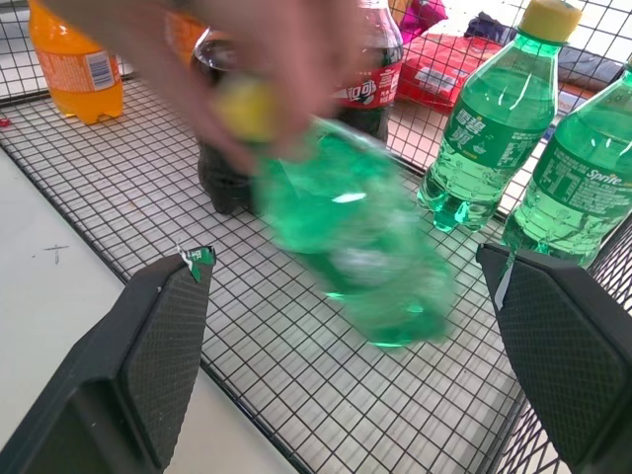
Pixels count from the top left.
Prompt: Would the spot at pixel (586, 117) be farther from the viewpoint than the spot at pixel (593, 311)? (Y/N)
Response: Y

Prompt: Which is nearest the camera out of the spot at pixel (433, 32) and the spot at pixel (554, 442)?
Response: spot at pixel (554, 442)

Prompt: From the camera's viewpoint, is the spot at pixel (568, 241) closer in than the spot at pixel (249, 445)? (Y/N)
Response: N

Prompt: How far away from the viewer does the spot at pixel (84, 233) sit (metres)? A rough figure will do. Number only.
Response: 0.27

Prompt: Distance, the spot at pixel (84, 233) to the spot at pixel (249, 445) (metres)? A rough figure will do. Number only.
Response: 0.18

